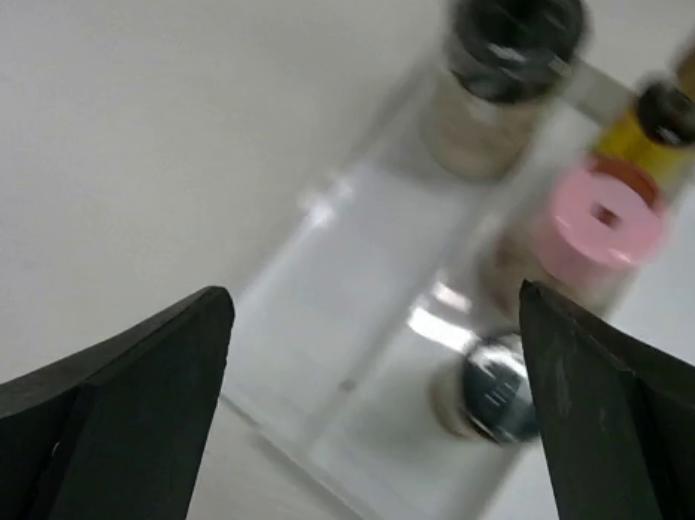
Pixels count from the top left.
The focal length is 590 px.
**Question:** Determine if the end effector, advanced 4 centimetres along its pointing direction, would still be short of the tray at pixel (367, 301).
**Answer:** yes

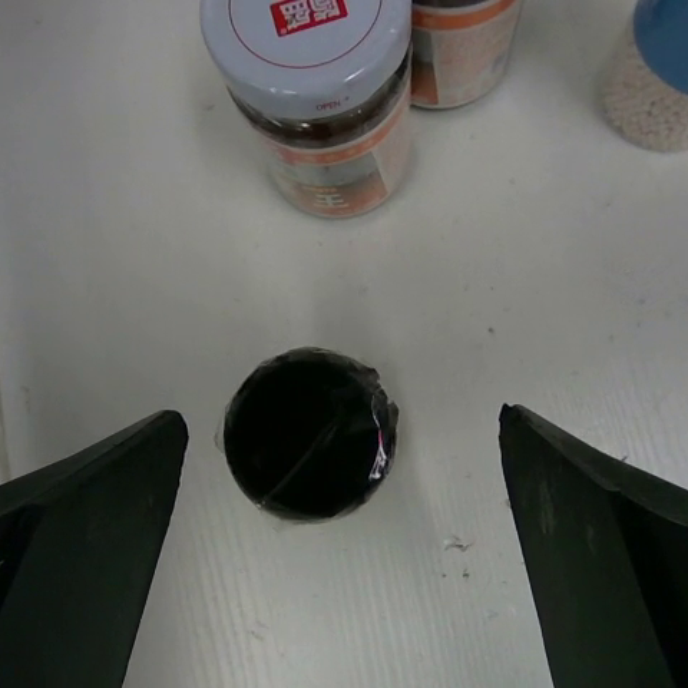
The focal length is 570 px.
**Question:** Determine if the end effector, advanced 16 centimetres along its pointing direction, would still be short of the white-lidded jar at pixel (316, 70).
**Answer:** no

